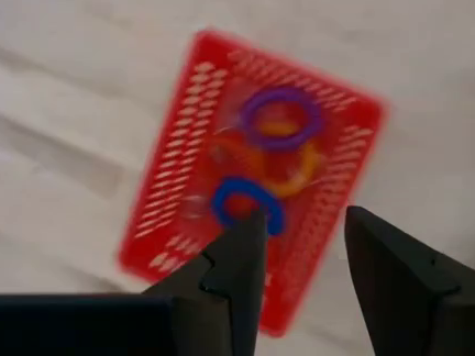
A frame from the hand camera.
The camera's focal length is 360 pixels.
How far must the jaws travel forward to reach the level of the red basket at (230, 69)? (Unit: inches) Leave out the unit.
5.6
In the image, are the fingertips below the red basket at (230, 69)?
yes
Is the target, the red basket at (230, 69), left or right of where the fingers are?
left
